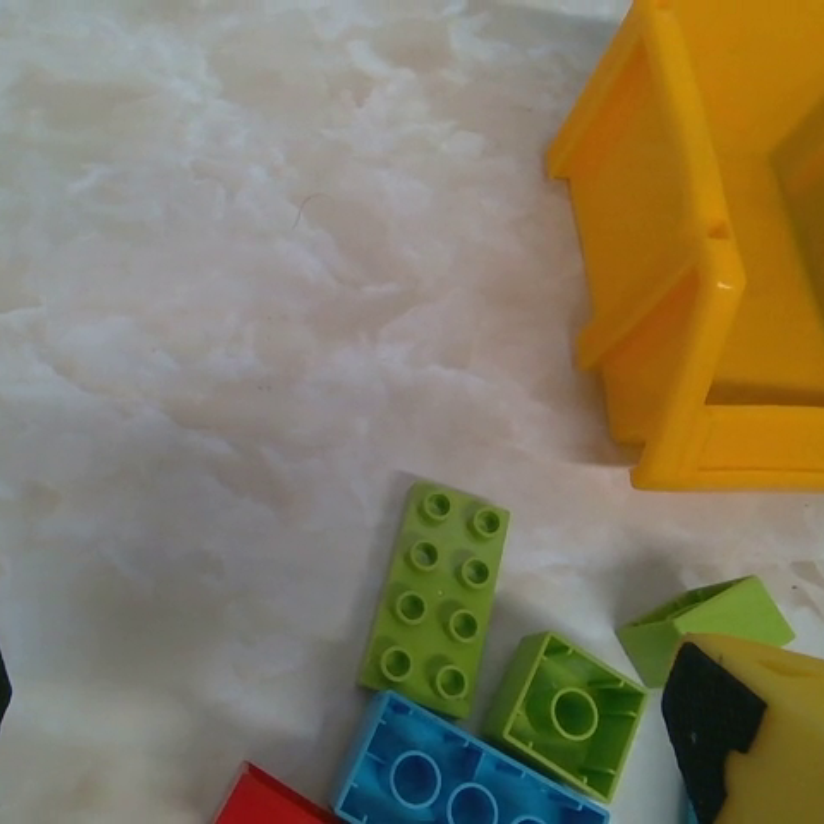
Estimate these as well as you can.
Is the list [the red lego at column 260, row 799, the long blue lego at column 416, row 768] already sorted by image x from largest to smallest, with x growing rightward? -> No
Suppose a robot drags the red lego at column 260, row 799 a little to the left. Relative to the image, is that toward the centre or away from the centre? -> Away from the centre
